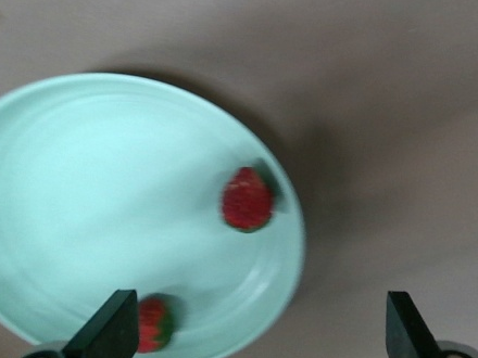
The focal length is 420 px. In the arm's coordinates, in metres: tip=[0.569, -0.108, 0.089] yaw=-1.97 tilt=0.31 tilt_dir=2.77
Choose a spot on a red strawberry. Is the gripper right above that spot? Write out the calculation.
Red strawberry: pixel (247, 196)
Going straight down, the gripper lands at: (269, 206)
Error right in the picture ≈ -0.011 m
Error up in the picture ≈ 0.006 m
Picture right, in the arm's axes = (cos(yaw), sin(yaw)) = (cos(-1.97), sin(-1.97)) = (-0.389, -0.921)
Picture up, in the arm's axes = (-sin(yaw), cos(yaw)) = (0.921, -0.389)
Move = error right × picture right + error up × picture up = -0.011 × (-0.389, -0.921) + 0.006 × (0.921, -0.389) = (0.010, 0.008) m
Target = tip + move = (0.569, -0.108) + (0.010, 0.008) = (0.579, -0.100) m
Length of the move = √(0.010² + 0.008²) = 0.013 m
Lined up (within 0.02 m)? 0.013 < 0.02, so yes
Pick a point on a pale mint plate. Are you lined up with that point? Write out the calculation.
Pale mint plate: pixel (83, 184)
Going straight down, the gripper lands at: (269, 206)
Error right in the picture ≈ -0.109 m
Error up in the picture ≈ 0.005 m
Picture right, in the arm's axes = (cos(yaw), sin(yaw)) = (cos(-1.97), sin(-1.97)) = (-0.389, -0.921)
Picture up, in the arm's axes = (-sin(yaw), cos(yaw)) = (0.921, -0.389)
Move = error right × picture right + error up × picture up = -0.109 × (-0.389, -0.921) + 0.005 × (0.921, -0.389) = (0.047, 0.098) m
Target = tip + move = (0.569, -0.108) + (0.047, 0.098) = (0.616, -0.010) m
Length of the move = √(0.047² + 0.098²) = 0.109 m
Lined up (within 0.02 m)? 0.109 ≥ 0.02, so no
